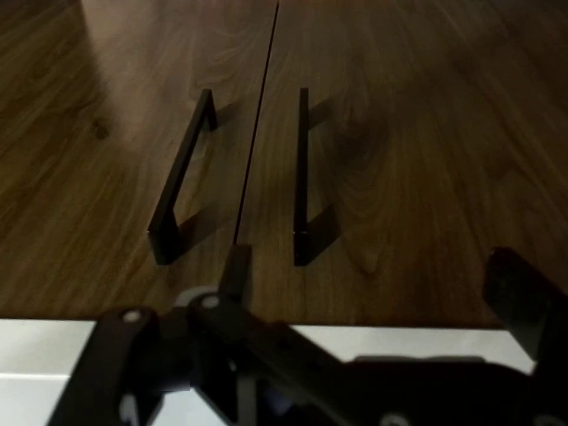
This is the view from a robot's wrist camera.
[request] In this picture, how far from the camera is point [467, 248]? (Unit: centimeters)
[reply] 32.0 cm
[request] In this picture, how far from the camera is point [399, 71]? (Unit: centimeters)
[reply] 54.7 cm
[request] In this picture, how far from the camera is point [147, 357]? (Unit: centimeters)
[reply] 10.0 cm
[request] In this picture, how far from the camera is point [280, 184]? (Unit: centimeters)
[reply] 38.3 cm
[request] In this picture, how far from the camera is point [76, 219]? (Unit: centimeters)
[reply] 35.9 cm
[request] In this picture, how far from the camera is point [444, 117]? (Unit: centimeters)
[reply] 46.1 cm
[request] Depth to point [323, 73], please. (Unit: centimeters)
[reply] 54.9 cm
